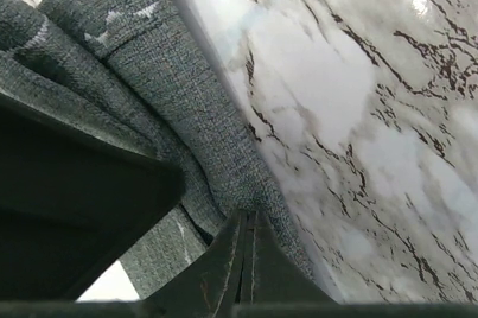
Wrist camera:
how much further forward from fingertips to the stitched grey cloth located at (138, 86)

~3.3 centimetres

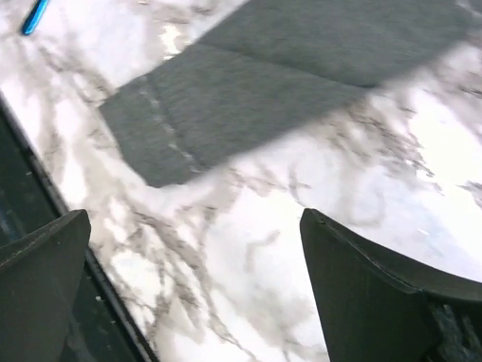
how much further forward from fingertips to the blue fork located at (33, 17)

~23.2 centimetres

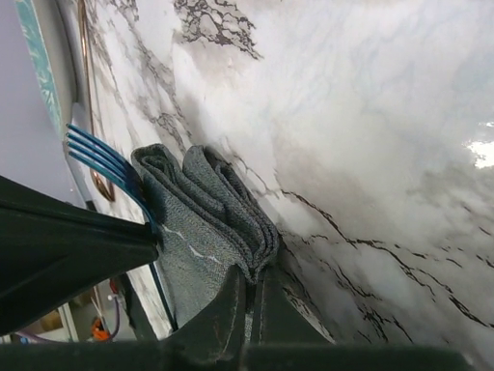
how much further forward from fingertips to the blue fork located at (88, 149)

~3.6 centimetres

